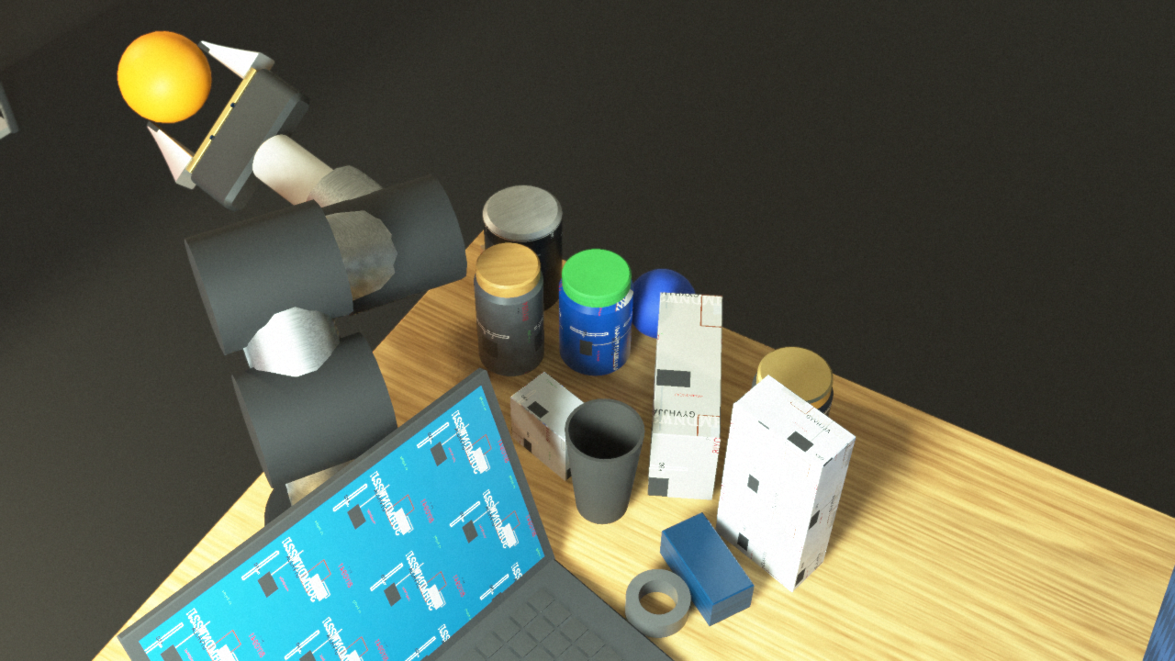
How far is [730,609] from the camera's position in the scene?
1.102 m

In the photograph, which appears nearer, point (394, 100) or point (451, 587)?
point (451, 587)

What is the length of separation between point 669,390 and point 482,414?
0.623 feet

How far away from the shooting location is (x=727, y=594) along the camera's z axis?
108.7 centimetres

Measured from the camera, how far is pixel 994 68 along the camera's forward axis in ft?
9.369

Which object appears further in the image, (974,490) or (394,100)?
(394,100)

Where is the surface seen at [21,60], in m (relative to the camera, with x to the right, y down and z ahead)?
(-1.174, -0.561, 2.834)

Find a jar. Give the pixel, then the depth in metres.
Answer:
(509,309), 1.205 metres

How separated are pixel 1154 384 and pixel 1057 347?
0.543 feet

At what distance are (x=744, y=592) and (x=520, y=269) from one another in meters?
0.340

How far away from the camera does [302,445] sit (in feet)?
3.270

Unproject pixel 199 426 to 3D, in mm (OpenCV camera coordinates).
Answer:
(-626, 155, 2204)

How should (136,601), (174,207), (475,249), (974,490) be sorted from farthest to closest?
(174,207)
(136,601)
(475,249)
(974,490)

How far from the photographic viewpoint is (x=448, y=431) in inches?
40.22

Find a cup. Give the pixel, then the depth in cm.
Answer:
(603,440), 116.2 cm

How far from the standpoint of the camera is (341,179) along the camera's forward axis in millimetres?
1132

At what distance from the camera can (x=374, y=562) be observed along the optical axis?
3.293ft

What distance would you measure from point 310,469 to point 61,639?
112.8 centimetres

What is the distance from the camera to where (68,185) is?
2.580 metres
